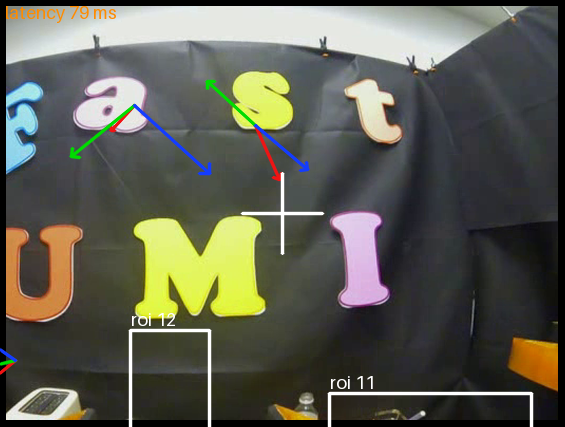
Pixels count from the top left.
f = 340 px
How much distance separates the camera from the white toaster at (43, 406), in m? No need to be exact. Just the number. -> 0.45
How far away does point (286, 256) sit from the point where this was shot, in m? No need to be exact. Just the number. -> 0.88
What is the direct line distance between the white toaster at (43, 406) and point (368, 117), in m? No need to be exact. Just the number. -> 1.27
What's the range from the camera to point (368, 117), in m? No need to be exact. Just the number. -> 1.06
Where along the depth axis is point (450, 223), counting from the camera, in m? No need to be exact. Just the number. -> 1.02
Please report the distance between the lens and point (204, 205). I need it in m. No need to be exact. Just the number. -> 0.86
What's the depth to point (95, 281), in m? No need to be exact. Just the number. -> 0.73
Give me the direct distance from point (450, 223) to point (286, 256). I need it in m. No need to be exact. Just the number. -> 0.58
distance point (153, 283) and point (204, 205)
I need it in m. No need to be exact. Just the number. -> 0.26
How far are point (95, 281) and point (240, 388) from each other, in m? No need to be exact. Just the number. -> 0.50
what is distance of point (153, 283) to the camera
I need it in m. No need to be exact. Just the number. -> 0.77
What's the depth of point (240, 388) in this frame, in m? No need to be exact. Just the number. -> 0.76
